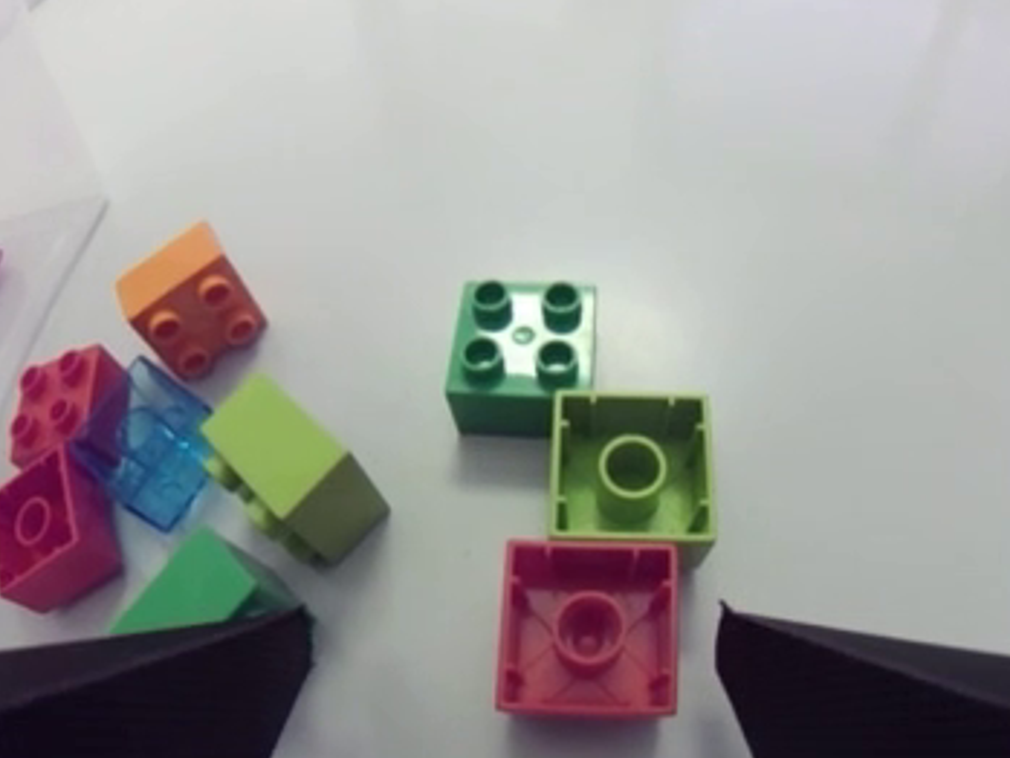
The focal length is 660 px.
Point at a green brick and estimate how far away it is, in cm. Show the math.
Position in the image: (522, 351)
Edge pixels: (518, 435), (523, 285)
Size in pixels = √((523 − 518)² + (435 − 285)²) = 150 px
True size ≈ 3.5 cm
Distance = focal length × true size ÷ size in pixels = 660 × 3.5 ÷ 150 = 15.4 cm
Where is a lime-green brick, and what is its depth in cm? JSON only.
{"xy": [302, 487], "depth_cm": 12.0}
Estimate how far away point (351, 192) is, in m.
0.199
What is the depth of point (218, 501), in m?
0.155
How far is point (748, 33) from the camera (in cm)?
22.9
